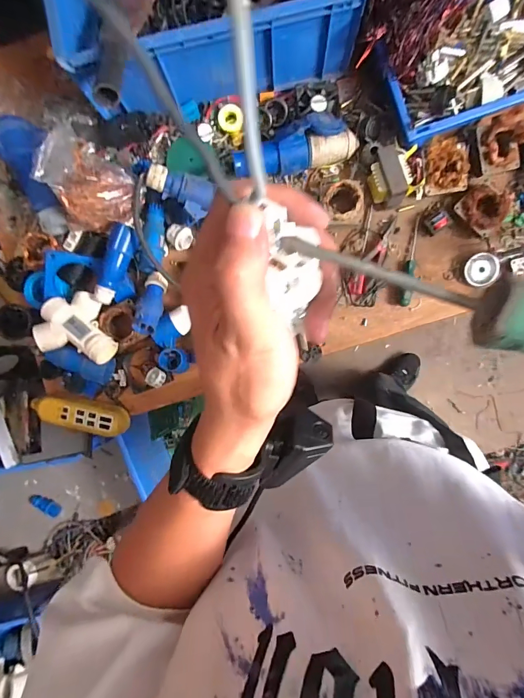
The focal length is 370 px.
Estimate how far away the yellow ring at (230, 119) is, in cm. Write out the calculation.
Opposite edges: (230, 103), (230, 132)
True size ≈ 5.7 cm
Size in the image = 132 - 103 = 29 px
Distance = focal length × true size / size in the image = 370 × 5.7 / 29 = 72.7 cm
